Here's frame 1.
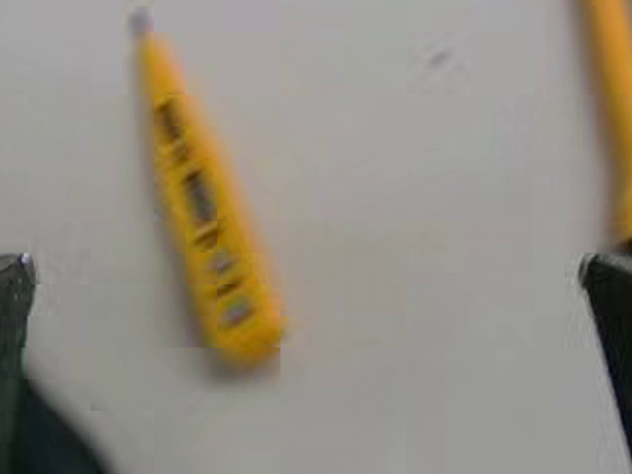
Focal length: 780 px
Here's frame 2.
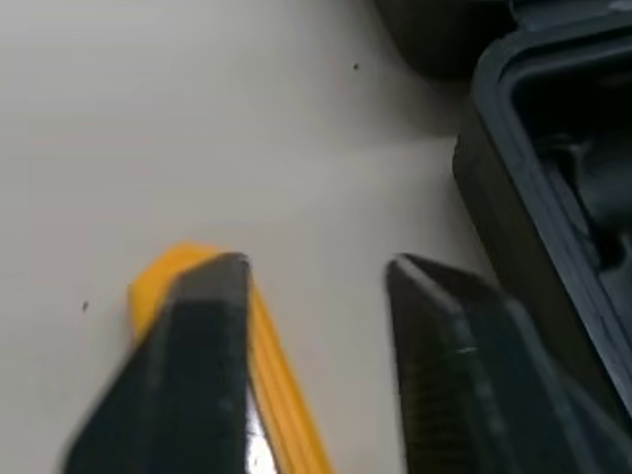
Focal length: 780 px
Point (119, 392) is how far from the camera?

6.6cm.

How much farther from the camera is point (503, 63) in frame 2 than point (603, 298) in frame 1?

5.4cm.

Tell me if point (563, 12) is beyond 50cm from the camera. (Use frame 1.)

No.

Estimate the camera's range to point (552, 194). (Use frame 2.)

13.9cm.

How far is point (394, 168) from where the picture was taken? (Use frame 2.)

16.5cm.

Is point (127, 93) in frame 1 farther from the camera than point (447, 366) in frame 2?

Yes.

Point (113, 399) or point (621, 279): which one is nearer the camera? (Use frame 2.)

Point (113, 399).

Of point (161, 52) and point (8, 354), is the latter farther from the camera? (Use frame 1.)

No.

